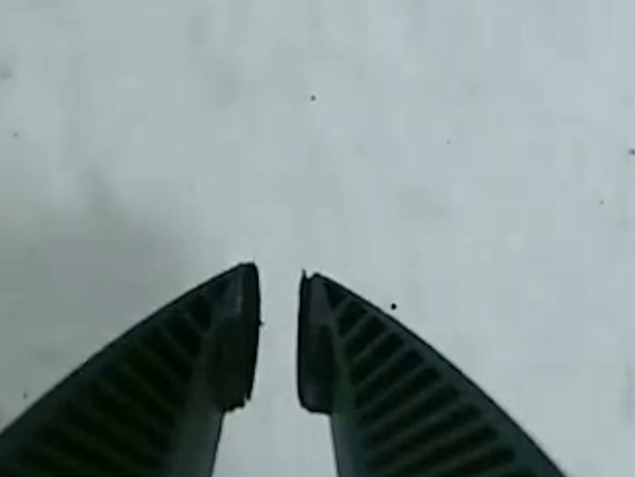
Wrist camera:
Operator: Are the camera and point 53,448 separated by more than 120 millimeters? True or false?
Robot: false
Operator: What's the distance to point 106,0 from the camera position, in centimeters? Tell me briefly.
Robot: Looking through the camera, point 106,0 is about 15.7 centimeters away.
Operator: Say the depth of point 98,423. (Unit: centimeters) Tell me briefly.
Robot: From where the picture was taken, point 98,423 is about 10.0 centimeters away.
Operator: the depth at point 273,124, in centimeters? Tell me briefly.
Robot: Point 273,124 sits 16.0 centimeters from the camera.
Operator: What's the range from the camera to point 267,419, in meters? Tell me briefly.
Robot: From where the picture was taken, point 267,419 is about 0.158 meters away.
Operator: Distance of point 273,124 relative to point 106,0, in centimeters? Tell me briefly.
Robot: A string stretched from point 106,0 to point 273,124 would measure 3.7 centimeters.
